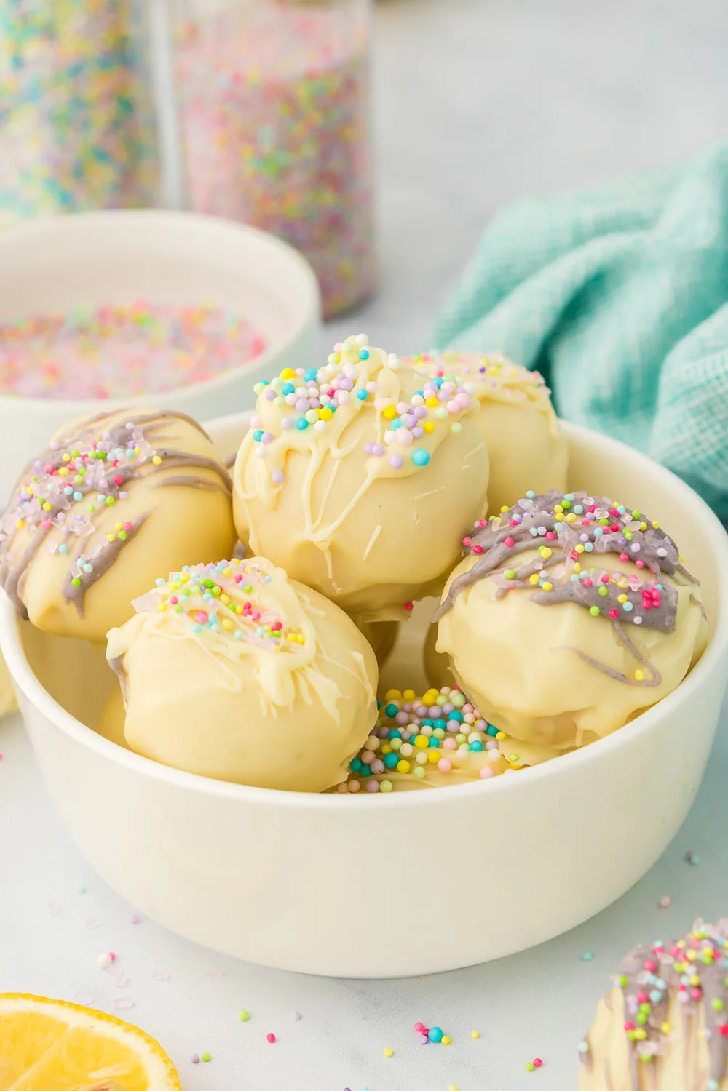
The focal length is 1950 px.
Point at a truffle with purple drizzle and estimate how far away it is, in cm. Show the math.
Location: (570, 617)
Edges: (437, 648), (697, 585)
Size in pixels = sqrt((697 - 437)^2 + (648 - 585)^2) = 268 px
Actual size ≈ 3.9 cm
Depth = focal length * actual size / size in pixels = 1950 * 3.9 / 268 = 28.4 cm
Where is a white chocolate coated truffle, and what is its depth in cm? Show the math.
Location: (360, 480)
Edges: (338, 347), (382, 620)
Size in pixels = sqrt((382 - 338)^2 + (620 - 347)^2) = 277 px
Actual size ≈ 4.1 cm
Depth = focal length * actual size / size in pixels = 1950 * 4.1 / 277 = 28.9 cm
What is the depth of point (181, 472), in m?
0.304
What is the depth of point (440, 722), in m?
0.298
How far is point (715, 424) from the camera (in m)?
0.364
